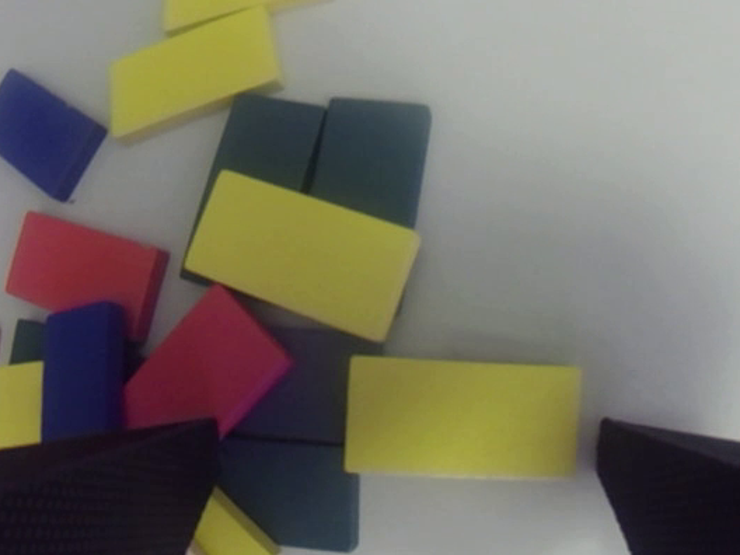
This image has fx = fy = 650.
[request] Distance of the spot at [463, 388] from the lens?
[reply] 11.2 centimeters
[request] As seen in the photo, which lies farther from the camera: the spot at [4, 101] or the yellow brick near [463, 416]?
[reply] the spot at [4, 101]
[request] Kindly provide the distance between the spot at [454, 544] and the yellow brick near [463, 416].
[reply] 2.7 centimeters
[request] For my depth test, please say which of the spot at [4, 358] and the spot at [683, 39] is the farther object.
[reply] the spot at [4, 358]
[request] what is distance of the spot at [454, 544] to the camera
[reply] 11.5 centimeters
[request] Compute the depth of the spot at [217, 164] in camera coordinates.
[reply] 13.0 centimeters
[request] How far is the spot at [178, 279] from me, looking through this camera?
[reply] 13.4 centimeters
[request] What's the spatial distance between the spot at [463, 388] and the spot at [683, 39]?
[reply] 8.7 centimeters
